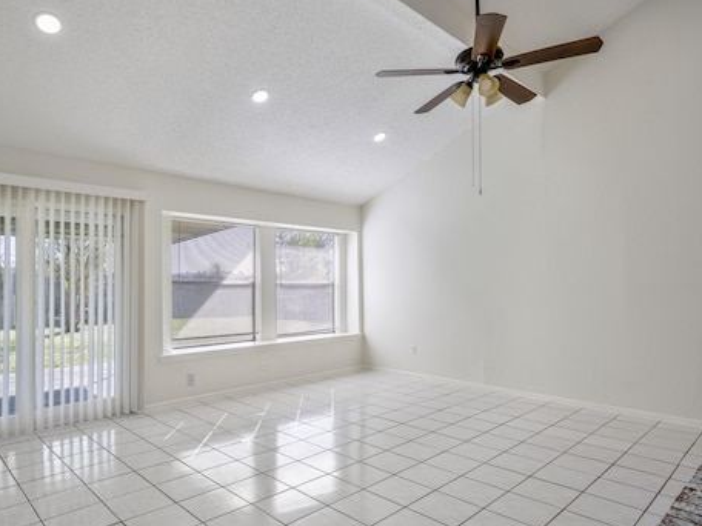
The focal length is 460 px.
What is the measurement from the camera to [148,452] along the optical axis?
3.39 meters

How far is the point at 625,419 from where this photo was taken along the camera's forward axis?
452 cm

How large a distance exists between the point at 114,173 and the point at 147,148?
467mm

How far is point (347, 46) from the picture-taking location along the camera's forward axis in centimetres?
376

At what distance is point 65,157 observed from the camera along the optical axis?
13.5 ft

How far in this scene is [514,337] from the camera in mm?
5420

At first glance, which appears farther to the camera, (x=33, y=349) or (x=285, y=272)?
(x=285, y=272)

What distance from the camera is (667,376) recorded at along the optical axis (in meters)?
4.44

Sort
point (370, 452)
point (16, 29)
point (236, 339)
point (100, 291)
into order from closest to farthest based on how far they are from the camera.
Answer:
point (16, 29)
point (370, 452)
point (100, 291)
point (236, 339)

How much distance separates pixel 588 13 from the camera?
4493 millimetres

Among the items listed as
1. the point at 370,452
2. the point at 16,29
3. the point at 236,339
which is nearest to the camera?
the point at 16,29

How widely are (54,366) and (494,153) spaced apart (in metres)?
5.21

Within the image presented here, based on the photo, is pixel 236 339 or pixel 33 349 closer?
pixel 33 349

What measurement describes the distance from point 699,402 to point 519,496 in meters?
2.48

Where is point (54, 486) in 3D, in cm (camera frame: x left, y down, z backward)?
(193, 146, -277)

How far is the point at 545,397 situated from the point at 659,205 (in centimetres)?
222

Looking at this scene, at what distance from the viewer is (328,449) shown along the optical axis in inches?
140

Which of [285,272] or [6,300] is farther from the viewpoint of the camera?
[285,272]

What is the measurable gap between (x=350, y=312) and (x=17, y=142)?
15.7ft

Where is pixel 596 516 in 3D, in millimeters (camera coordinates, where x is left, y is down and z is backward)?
(-1353, 1411, -2631)

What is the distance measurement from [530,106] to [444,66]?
150cm

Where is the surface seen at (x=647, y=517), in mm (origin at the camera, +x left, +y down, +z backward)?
(-1611, 1400, -2619)

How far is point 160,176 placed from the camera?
4804mm
